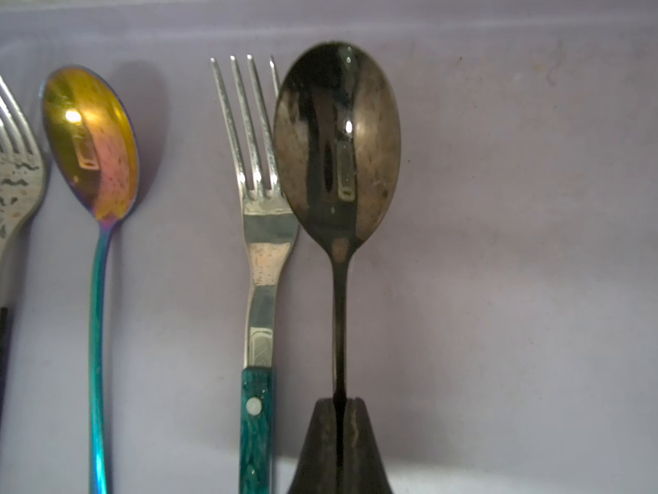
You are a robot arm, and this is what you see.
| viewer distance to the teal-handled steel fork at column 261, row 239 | 11.2 cm |
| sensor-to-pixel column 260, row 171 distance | 11.5 cm |
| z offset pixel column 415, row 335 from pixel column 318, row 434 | 2.6 cm |
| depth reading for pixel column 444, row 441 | 9.7 cm |
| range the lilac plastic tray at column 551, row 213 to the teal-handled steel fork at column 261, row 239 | 11.0 cm |
